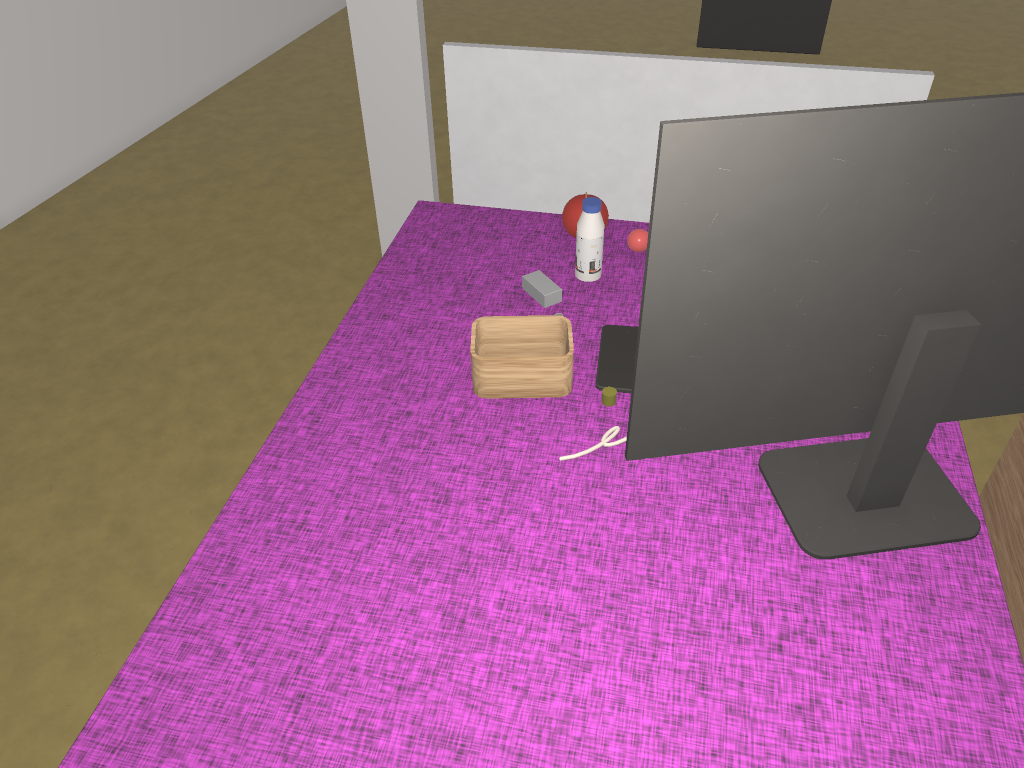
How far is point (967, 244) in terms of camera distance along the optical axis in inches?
30.05

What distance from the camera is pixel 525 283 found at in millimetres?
1331

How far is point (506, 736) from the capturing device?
782 millimetres

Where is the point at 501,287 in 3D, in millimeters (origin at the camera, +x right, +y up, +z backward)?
(-17, 160, -1352)

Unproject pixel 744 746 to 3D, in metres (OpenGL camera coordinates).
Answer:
(0.219, -0.342, -0.771)

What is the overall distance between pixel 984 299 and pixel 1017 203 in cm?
10.7

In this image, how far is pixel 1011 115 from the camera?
0.681 m

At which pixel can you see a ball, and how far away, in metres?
[638, 240], 1.398 metres

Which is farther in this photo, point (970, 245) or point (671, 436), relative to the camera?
point (671, 436)

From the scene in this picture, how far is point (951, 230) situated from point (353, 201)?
2.442 meters

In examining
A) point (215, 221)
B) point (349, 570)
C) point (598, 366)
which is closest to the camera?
point (349, 570)

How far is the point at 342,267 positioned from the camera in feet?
8.548

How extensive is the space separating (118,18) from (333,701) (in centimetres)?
317.1

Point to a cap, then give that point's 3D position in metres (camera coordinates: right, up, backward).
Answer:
(609, 396), at (0.133, -0.017, -1.116)

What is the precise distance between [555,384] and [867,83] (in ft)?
2.939

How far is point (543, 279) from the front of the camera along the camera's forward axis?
1322mm

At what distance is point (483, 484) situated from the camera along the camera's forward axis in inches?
40.35

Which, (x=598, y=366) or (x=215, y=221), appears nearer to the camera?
(x=598, y=366)

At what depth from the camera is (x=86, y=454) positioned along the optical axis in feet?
6.546
